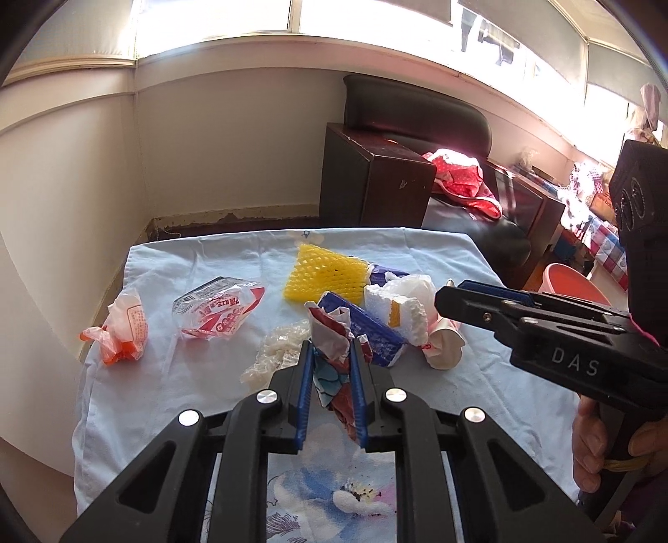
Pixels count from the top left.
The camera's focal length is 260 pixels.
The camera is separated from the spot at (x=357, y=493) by 131 millimeters.
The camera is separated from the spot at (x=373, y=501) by 126 millimeters.
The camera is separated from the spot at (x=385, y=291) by 202 millimeters.
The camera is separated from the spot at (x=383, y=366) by 177 millimeters.
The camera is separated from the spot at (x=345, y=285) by 258 millimeters.
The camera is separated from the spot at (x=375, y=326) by 184 millimeters.
